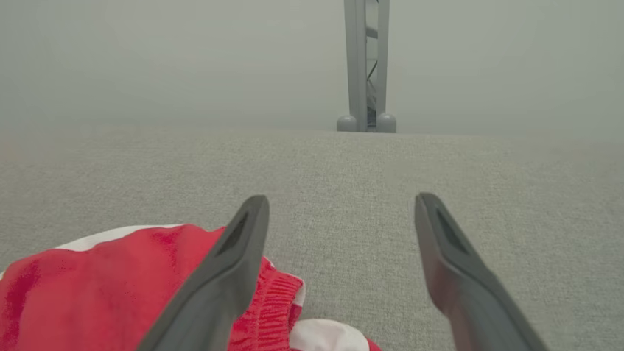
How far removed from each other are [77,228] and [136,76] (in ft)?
1.668

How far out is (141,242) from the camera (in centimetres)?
23.6

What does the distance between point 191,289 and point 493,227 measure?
0.839 ft

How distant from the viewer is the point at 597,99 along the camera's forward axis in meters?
0.592

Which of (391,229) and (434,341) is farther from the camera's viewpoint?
(391,229)

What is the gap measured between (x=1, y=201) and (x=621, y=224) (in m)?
0.542

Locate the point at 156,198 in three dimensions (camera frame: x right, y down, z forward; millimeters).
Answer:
(-139, 20, 333)

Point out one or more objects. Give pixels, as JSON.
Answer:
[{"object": "waistband", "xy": [259, 331]}]

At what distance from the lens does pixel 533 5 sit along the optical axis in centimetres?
53.1

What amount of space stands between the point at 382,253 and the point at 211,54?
1.834 feet

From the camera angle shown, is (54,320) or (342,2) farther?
(342,2)

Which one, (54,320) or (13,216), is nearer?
(54,320)

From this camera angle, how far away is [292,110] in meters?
0.725

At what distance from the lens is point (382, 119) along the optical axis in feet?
2.328

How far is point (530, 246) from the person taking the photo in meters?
0.253

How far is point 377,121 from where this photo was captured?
718 millimetres

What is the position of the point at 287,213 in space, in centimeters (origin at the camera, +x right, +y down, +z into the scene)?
(-2.0, 3.2, 30.0)

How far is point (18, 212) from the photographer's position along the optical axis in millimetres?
336
